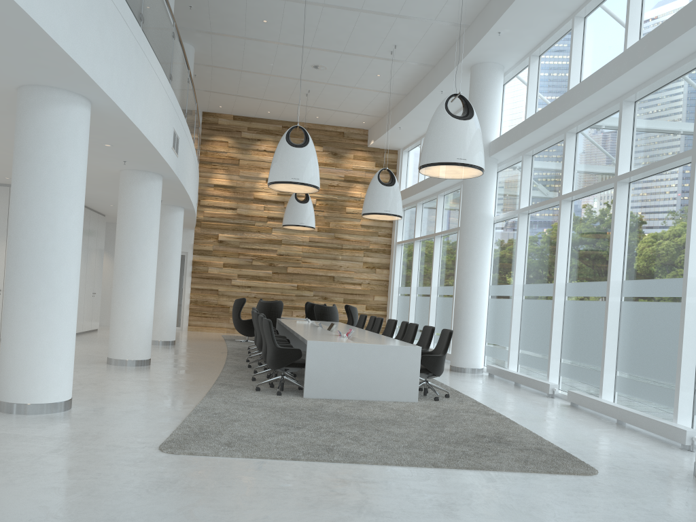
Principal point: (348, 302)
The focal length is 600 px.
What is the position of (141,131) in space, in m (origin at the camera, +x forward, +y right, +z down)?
(7.13, -2.44, -2.02)

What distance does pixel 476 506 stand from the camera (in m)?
3.95

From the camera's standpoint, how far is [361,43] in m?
12.7

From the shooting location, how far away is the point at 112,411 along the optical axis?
6085 mm

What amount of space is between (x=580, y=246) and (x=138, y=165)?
687 centimetres

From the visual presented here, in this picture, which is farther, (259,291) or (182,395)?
(259,291)

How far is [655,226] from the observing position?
747 cm

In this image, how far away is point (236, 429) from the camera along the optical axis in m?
5.59

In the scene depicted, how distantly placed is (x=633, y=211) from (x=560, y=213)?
1767mm

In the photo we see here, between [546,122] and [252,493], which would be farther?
[546,122]

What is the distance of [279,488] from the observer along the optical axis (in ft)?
13.2

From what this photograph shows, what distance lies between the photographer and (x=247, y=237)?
18.6m

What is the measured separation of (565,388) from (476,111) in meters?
5.78

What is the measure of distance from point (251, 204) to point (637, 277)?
12993 mm

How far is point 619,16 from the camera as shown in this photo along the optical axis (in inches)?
340

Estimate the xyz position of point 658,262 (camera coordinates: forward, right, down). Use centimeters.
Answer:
(736, 379, -50)

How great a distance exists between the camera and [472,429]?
250 inches

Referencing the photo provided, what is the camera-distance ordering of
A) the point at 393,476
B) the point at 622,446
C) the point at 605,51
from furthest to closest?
1. the point at 605,51
2. the point at 622,446
3. the point at 393,476

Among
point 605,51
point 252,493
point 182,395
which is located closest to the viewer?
point 252,493

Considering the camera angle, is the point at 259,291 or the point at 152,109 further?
the point at 259,291

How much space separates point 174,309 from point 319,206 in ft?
22.9

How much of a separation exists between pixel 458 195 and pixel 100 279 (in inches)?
378

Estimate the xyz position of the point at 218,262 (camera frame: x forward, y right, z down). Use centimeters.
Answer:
(1851, -398, -125)
